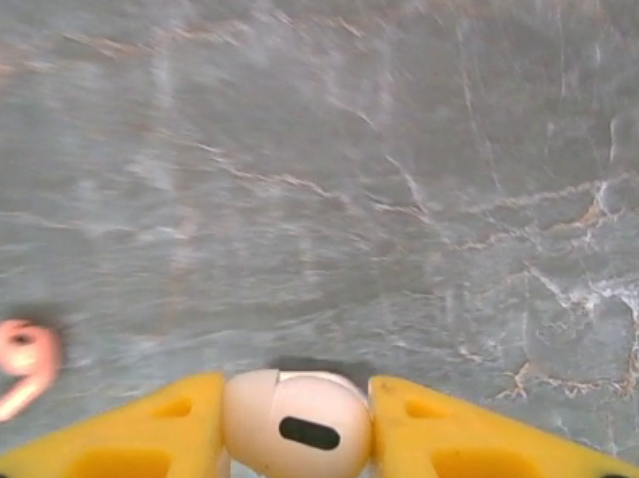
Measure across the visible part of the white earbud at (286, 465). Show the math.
Physical span ≈ 1.6 cm
Endpoints: (245, 465), (364, 465)
Apparent span = 364 - 245 = 119 px
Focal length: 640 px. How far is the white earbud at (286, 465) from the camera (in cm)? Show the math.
Depth = focal length · physical span / apparent span = 640 · 1.6 / 119 = 8.6 cm
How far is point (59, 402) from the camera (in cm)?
19.7
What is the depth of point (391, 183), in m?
0.190
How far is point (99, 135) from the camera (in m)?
0.200
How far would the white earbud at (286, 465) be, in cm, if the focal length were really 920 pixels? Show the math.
Depth = focal length · physical span / apparent span = 920 · 1.6 / 119 = 12.4 cm
